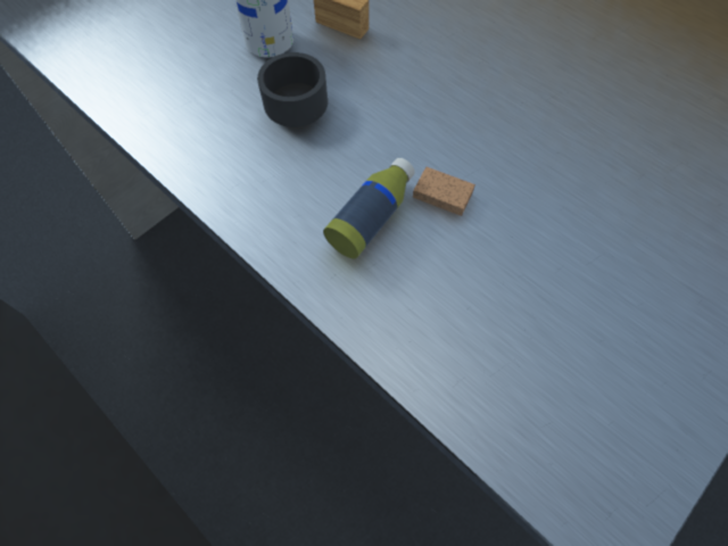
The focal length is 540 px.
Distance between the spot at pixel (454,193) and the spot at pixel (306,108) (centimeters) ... 23 cm
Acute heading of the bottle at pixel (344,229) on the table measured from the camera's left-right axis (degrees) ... 55°
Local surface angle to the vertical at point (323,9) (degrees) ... 0°
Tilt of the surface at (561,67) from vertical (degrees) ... 90°
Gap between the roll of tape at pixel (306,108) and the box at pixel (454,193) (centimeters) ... 17 cm
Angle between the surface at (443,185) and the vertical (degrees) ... 90°
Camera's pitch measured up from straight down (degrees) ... 27°
